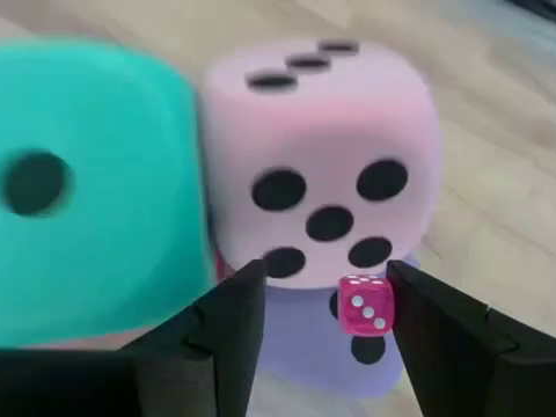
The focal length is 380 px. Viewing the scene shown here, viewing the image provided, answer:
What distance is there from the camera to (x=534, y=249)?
287 mm

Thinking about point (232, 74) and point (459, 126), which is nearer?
point (232, 74)

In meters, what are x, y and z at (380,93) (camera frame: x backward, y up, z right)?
(-0.115, 0.036, 0.032)

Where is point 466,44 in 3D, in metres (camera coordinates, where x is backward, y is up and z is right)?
(-0.315, 0.140, 0.161)

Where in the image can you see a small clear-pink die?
[364,304]

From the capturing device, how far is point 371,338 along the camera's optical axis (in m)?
0.176

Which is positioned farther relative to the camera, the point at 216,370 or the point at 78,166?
the point at 78,166

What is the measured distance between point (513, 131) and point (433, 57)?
0.091m

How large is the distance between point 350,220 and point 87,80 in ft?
0.284

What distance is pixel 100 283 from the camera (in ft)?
0.300

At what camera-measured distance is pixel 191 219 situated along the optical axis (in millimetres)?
101

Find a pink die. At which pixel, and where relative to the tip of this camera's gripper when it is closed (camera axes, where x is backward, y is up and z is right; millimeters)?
(319, 174), offset (-4, 29, -2)

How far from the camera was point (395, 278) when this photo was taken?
0.096 m

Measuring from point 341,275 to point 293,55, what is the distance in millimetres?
82

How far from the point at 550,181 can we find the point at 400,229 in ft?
0.822

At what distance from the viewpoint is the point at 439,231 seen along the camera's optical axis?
28.0 cm

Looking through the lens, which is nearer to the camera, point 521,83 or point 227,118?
point 227,118

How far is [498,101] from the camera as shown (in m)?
0.309

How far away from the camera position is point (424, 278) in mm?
90
